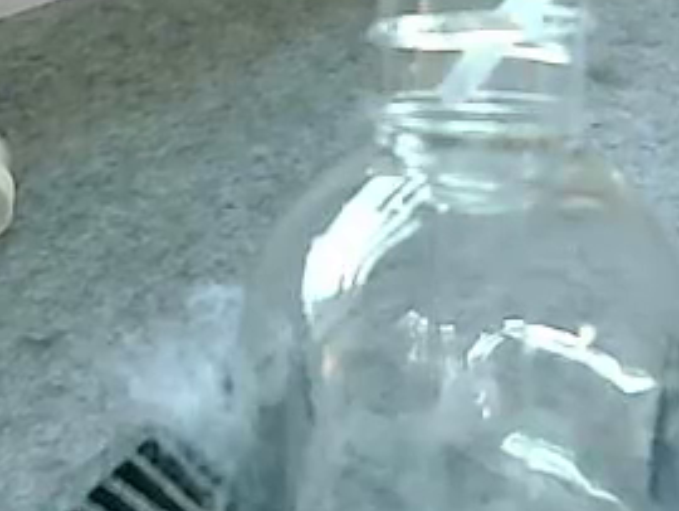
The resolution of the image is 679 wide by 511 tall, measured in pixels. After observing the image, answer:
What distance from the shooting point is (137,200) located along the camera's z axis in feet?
1.242

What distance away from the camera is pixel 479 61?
0.320ft

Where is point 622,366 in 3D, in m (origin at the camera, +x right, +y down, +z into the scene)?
(0.025, 0.010, 0.101)

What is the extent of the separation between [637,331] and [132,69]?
37.5 centimetres

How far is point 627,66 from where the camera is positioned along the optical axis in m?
0.433

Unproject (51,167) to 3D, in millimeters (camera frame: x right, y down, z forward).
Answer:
(-101, -31, 399)

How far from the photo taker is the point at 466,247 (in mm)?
102

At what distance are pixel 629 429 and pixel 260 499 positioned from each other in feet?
0.115

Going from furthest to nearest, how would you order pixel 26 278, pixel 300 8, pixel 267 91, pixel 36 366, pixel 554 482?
pixel 300 8 > pixel 267 91 > pixel 26 278 > pixel 36 366 > pixel 554 482

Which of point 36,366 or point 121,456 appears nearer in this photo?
point 121,456

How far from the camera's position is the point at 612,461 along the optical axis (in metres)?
0.101

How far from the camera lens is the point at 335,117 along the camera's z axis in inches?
16.28

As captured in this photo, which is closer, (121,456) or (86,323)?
(121,456)

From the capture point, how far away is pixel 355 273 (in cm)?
10.4

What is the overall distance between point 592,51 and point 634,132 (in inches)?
2.43

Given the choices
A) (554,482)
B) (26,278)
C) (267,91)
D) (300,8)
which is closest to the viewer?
(554,482)

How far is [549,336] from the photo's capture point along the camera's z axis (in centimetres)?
10.1

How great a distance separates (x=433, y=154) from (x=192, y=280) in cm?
24.8

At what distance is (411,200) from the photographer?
102 mm

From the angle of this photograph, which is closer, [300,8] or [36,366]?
[36,366]

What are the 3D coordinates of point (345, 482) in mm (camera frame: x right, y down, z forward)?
(1, 21, 104)
